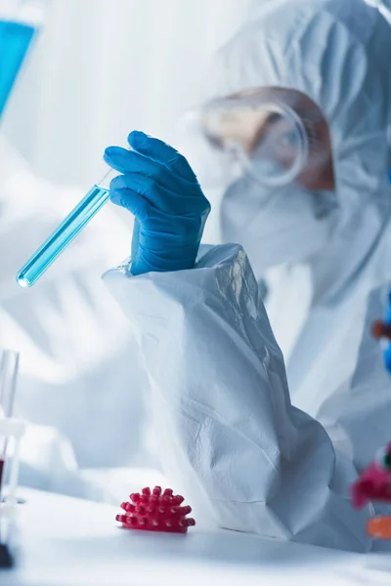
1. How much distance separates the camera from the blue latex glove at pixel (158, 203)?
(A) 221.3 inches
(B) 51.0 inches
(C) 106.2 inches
(B)
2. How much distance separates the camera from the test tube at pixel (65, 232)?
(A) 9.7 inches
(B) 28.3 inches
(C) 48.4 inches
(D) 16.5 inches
(C)
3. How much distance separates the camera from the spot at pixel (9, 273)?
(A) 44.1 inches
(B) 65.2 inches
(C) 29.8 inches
(B)
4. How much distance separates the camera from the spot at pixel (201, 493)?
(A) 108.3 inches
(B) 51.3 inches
(B)
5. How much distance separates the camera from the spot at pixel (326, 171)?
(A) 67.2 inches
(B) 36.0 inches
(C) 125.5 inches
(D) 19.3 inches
(A)
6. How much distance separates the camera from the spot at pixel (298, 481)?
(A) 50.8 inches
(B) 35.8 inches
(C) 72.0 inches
(A)
